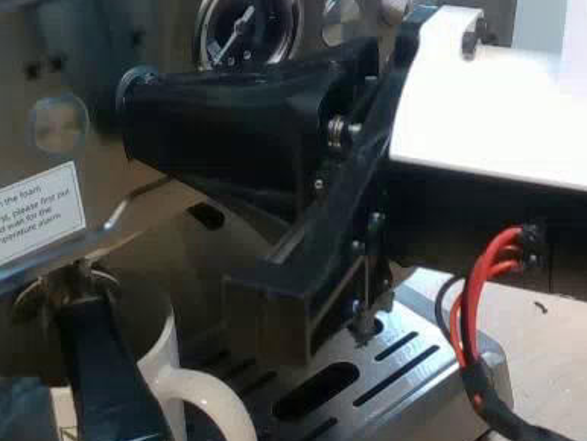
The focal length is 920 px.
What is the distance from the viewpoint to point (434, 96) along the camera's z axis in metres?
0.218

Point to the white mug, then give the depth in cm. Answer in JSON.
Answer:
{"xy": [198, 428], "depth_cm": 46.0}

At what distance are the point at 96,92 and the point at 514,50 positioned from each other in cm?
12.2

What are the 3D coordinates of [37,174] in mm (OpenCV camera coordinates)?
(-75, -14, 272)

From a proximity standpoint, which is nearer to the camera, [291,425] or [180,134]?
[180,134]

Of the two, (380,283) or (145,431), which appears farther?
(145,431)

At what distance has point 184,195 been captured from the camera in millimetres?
316

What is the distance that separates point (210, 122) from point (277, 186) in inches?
1.03

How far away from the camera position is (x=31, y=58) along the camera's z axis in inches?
10.06

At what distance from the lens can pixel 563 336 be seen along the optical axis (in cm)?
59.9

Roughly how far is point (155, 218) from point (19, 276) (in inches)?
1.95

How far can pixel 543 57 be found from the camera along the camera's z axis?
8.59 inches

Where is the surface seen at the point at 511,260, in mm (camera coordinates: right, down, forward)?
(51, 9, 215)

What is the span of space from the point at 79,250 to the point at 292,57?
0.326 feet

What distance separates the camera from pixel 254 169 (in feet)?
0.835

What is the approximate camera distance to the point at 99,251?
30.2 cm

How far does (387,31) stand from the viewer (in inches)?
13.92

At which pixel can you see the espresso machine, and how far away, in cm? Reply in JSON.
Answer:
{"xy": [0, 9], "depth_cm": 24.4}
